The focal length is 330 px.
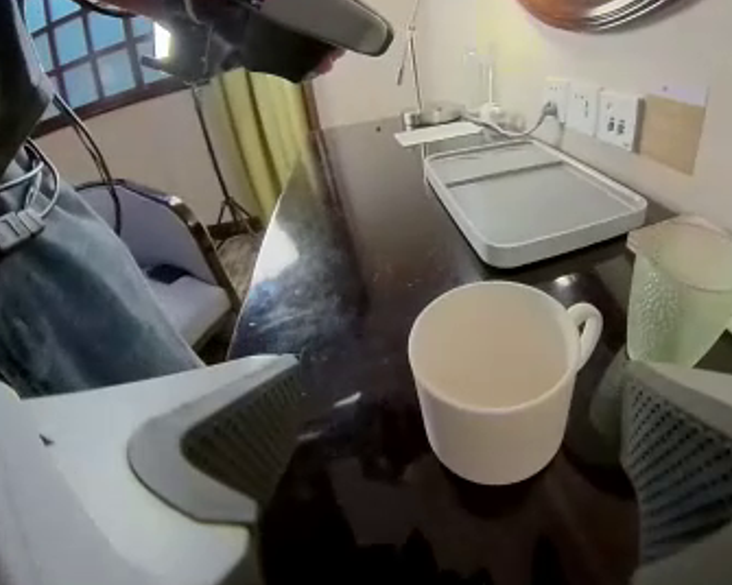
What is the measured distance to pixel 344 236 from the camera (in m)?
0.436

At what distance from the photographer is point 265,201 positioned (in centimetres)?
180.9

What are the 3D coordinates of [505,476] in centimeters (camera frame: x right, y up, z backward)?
(6.9, -10.6, -16.8)

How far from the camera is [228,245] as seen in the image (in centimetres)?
201.3

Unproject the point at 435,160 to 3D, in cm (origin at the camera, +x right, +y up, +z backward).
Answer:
(11.6, 22.8, -53.4)

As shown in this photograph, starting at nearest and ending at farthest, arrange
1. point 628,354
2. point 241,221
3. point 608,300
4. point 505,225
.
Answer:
point 628,354
point 608,300
point 505,225
point 241,221

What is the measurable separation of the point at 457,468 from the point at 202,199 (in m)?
2.099

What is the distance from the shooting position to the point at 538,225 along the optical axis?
0.343 m

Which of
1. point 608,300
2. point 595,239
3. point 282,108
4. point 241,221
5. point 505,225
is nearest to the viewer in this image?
point 608,300

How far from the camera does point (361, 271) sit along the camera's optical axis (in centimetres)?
37.2

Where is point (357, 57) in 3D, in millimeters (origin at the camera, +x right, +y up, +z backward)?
(-96, 1035, -1266)

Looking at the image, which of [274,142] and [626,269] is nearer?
[626,269]

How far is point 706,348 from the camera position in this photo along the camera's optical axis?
147mm

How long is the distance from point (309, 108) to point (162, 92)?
865 mm

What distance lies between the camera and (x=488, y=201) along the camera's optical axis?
0.408 m

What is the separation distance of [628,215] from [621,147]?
0.617 ft

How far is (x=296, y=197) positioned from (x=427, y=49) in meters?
1.218

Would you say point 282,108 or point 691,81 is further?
point 282,108

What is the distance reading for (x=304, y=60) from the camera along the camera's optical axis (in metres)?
0.201

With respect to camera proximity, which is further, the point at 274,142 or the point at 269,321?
the point at 274,142

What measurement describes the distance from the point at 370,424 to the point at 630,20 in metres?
0.585

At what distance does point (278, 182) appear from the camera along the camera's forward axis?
1762 millimetres

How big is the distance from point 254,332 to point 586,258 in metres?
0.343
